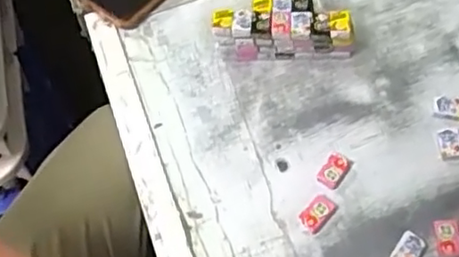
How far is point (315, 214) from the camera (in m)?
0.478
